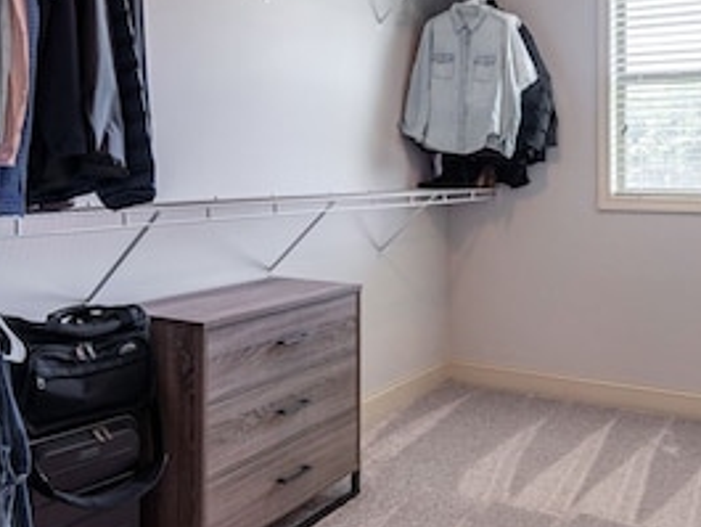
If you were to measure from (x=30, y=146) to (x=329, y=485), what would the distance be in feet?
4.97

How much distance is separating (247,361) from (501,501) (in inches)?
41.8

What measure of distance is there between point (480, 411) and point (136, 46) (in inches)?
97.4

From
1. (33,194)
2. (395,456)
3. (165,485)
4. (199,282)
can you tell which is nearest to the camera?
(33,194)

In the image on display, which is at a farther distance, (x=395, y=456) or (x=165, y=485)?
(x=395, y=456)

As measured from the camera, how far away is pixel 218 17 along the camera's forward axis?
102 inches

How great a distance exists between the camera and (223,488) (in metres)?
2.23

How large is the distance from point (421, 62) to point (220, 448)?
2.09m

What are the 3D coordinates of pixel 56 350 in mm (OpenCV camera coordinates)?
(-679, 193, 1909)

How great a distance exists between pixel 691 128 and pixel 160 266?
7.95ft

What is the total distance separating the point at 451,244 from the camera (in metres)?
4.10

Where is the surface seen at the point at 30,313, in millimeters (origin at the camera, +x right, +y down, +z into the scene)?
(-870, 125, 2234)

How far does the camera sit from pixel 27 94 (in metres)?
1.56

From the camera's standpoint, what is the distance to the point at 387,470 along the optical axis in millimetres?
3025

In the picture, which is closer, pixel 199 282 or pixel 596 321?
pixel 199 282

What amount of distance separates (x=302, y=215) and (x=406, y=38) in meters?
1.13

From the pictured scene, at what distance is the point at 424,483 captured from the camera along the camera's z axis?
9.48 ft

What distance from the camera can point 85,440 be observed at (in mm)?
1967

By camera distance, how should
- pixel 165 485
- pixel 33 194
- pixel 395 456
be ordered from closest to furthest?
pixel 33 194, pixel 165 485, pixel 395 456

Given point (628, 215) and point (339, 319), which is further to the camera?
point (628, 215)

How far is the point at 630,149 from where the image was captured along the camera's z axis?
3.57 metres

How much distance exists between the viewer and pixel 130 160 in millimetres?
1815

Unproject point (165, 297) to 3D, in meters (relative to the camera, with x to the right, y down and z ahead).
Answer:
(-0.57, 0.10, 2.52)
